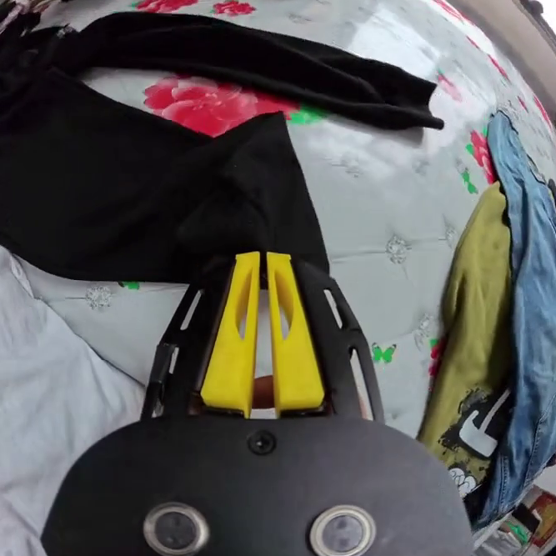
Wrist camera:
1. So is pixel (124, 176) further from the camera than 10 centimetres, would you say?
yes
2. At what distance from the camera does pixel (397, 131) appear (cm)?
about 30 centimetres
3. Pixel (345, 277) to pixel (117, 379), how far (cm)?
about 30 centimetres
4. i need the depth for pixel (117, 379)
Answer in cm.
about 22 centimetres
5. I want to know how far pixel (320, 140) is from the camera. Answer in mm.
about 277 millimetres
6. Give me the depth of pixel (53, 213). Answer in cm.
about 21 centimetres
